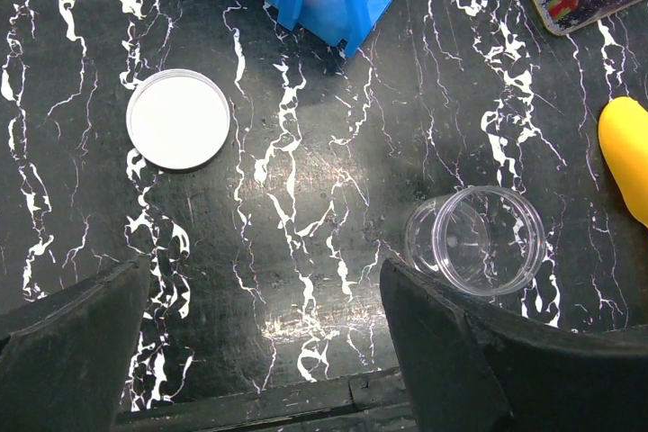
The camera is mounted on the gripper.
Q1. hey which is nearer the gripper tips, the white round lid or the yellow scoop? Answer in JSON.
A1. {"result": "white round lid"}

